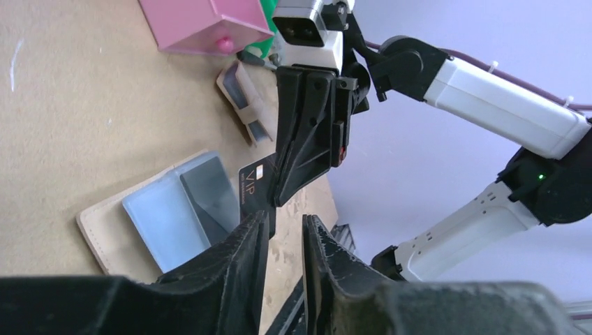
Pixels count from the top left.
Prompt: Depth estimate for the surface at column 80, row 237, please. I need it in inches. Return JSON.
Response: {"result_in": 7.0}

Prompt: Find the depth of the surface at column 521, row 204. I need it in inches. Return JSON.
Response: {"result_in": 15.0}

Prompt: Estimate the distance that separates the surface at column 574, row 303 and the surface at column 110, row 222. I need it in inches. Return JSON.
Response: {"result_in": 36.4}

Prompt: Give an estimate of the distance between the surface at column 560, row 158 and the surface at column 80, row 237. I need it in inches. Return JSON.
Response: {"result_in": 18.6}

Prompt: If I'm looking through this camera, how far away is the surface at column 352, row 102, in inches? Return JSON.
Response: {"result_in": 12.8}

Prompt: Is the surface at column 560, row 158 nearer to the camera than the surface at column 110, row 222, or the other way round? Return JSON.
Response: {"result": "surface at column 110, row 222"}

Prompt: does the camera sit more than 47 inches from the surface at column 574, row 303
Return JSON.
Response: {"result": false}

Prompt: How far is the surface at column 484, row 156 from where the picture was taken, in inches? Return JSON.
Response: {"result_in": 27.6}

